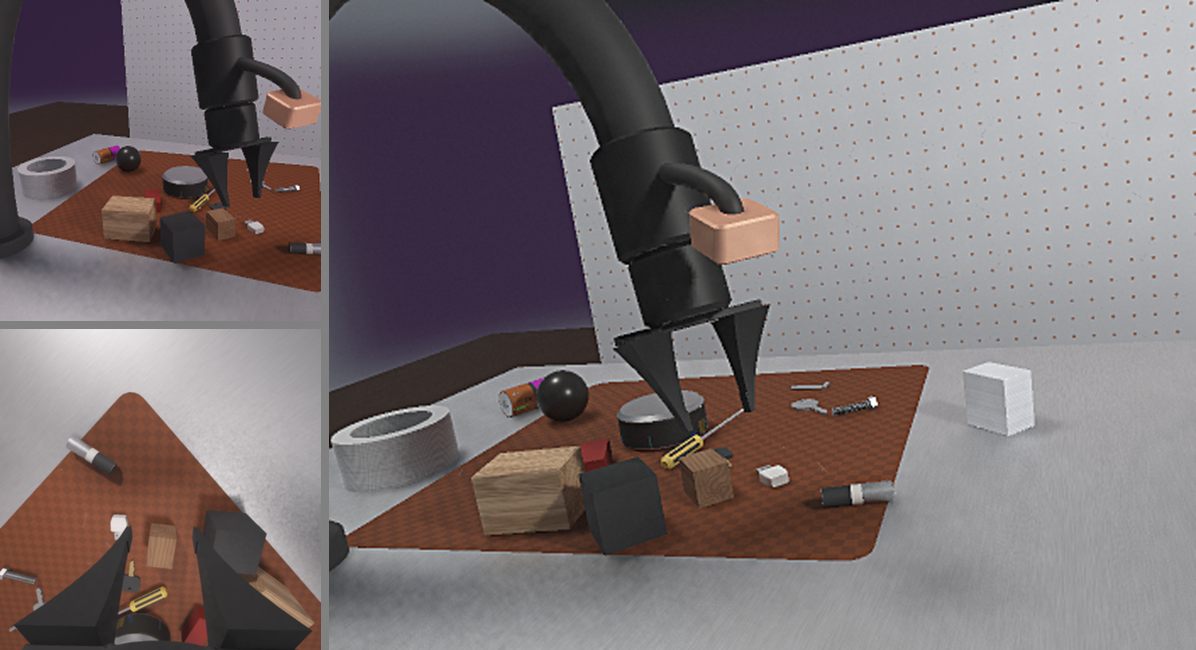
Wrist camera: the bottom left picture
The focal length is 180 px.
What's the distance from my viewpoint to the block at (161, 546) in millimeters? Answer in a sentence.
The distance from the camera to the block at (161, 546) is 189mm.

Could you work out the distance between the battery at (90, 454) and the can at (141, 629) in millimeters? Answer in a sentence.
A straight line from the battery at (90, 454) to the can at (141, 629) would be 221mm long.

How far does the battery at (90, 454) lie from the point of view of this shot in millimeters? Answer in a sentence.
Looking through the camera, the battery at (90, 454) is about 180mm away.

How far off is the key at (131, 580) from whoever took this picture in millimeters? Answer in a sentence.
The depth of the key at (131, 580) is 235mm.

What is the depth value of the point at (121, 471) in millimeters? Answer in a sentence.
The camera sees the point at (121, 471) at a depth of 198mm.

Let me know the depth of the can at (141, 629). Report lengths in millimeters. Answer in a sentence.
The image puts the can at (141, 629) at a depth of 229mm.

